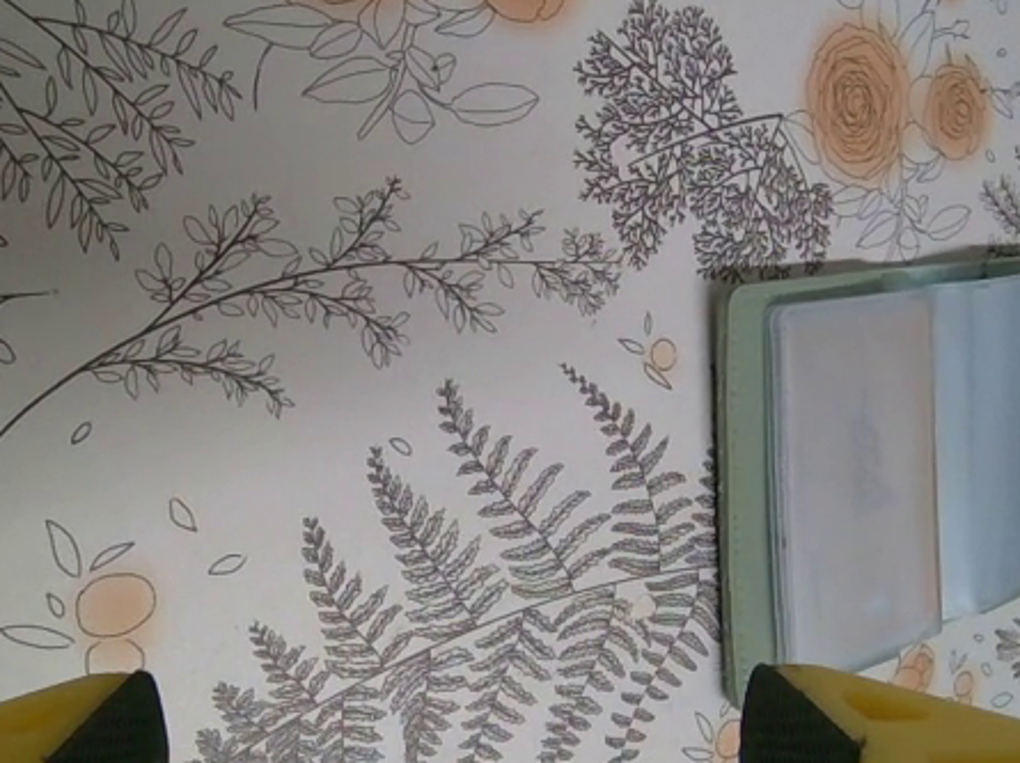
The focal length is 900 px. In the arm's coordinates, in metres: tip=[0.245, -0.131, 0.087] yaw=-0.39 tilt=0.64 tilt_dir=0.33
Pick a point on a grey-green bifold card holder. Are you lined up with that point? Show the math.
Grey-green bifold card holder: at (915, 413)
Where the gripper would land if lowered vertically: (243, 560)
Offset right in the image ≈ 0.175 m
Offset up in the image ≈ 0.019 m
Image right, in the arm's axes = (cos(yaw), sin(yaw)) = (cos(-0.39), sin(-0.39)) = (0.925, -0.380)
Image up, in the arm's axes = (-sin(yaw), cos(yaw)) = (0.380, 0.925)
Move = offset right * image right + offset up * image up = 0.175 * (0.925, -0.380) + 0.019 * (0.380, 0.925) = (0.169, -0.049) m
Goal = tip + move = (0.245, -0.131) + (0.169, -0.049) = (0.414, -0.180) m
Distance to move = sqrt(0.169^2 + (-0.049)^2) = 0.176 m
Lined up (within 0.02 m)? 0.176 >= 0.02, so no
